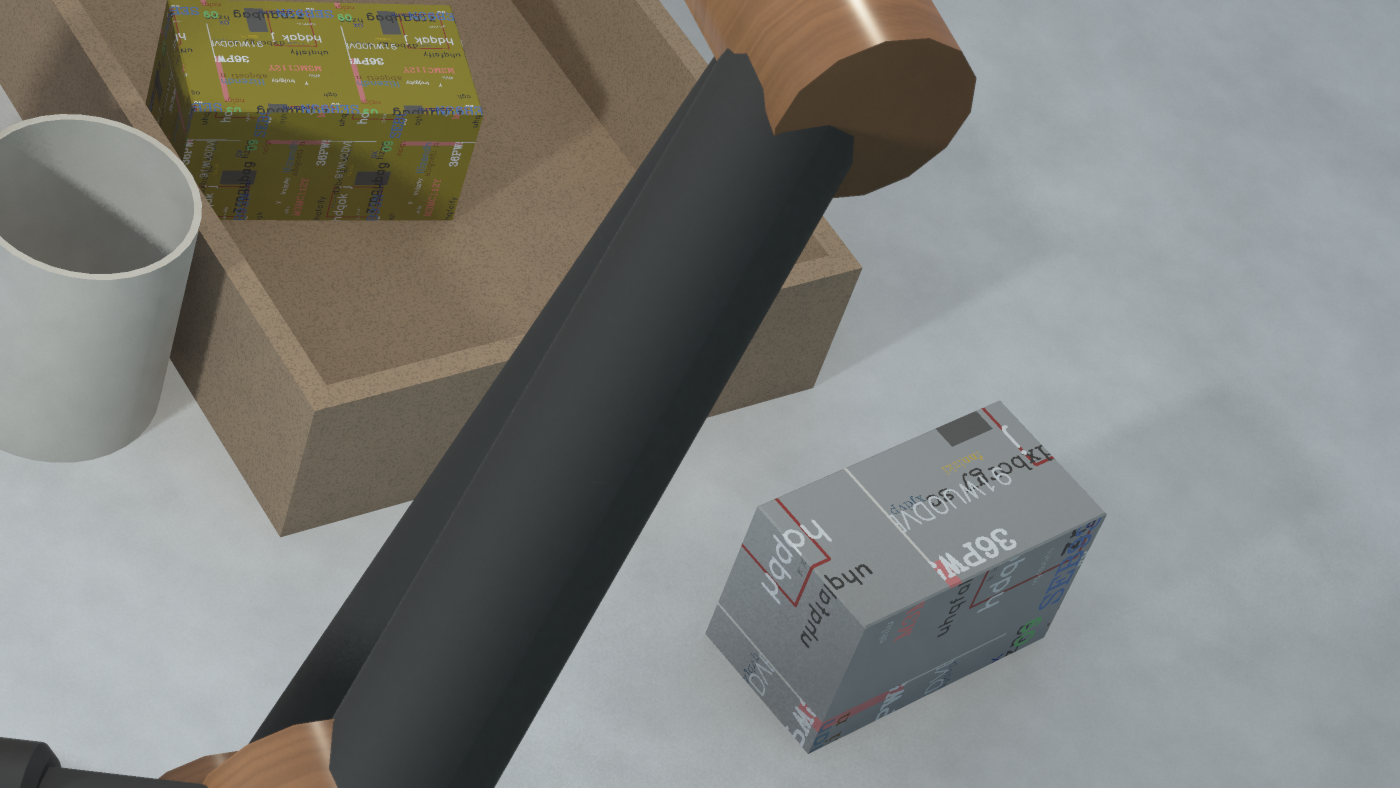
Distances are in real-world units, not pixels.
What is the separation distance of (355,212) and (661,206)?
2.332ft

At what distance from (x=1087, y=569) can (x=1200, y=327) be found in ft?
0.57

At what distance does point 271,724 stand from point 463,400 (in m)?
0.41

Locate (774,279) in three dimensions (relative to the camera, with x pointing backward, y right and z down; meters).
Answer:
(-0.902, 0.018, -0.028)

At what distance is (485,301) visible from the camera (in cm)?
158.5

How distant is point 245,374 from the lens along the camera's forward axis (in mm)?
1462

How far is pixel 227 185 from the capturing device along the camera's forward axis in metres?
1.56

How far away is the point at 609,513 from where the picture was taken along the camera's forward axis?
0.88 meters

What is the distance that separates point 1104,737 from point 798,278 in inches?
8.89

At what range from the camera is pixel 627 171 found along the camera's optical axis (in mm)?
1664

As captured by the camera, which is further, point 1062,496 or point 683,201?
point 1062,496

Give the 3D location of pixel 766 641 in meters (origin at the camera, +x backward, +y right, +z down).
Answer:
(-1.461, 0.026, 0.097)

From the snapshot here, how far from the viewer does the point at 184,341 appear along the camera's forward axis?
4.933 ft

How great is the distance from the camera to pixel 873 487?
1459 millimetres

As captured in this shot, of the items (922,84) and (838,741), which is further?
(838,741)

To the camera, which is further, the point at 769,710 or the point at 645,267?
the point at 769,710

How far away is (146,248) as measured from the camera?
4.873 ft
